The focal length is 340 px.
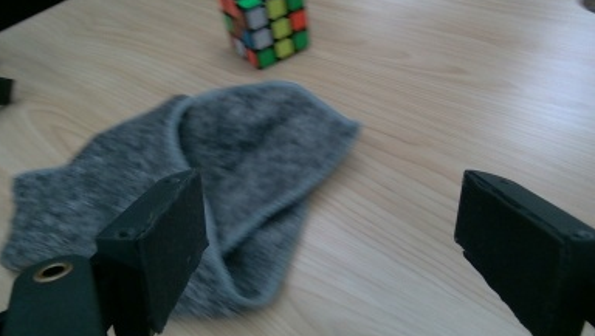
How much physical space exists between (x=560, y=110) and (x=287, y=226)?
8.40 inches

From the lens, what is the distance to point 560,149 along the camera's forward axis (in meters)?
0.216

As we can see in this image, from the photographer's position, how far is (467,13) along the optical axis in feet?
1.071

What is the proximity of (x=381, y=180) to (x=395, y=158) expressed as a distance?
0.068 feet

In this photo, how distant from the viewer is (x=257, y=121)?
21.8 centimetres

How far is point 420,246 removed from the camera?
0.185 m

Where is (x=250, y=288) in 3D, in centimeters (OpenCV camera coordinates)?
(-2.4, 6.2, 17.4)

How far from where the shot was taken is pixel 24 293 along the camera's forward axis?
54 millimetres

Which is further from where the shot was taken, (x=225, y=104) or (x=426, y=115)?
(x=426, y=115)

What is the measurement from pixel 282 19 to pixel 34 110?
9.03 inches

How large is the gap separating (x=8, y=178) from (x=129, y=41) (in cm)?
17.9

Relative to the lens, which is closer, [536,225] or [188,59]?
[536,225]

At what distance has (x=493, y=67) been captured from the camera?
0.273 meters

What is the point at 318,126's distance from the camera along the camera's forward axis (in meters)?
0.222

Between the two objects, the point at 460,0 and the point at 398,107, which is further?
the point at 460,0

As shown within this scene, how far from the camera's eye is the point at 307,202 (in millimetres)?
208

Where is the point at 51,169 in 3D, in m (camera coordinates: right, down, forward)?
(-0.169, 0.001, 0.233)
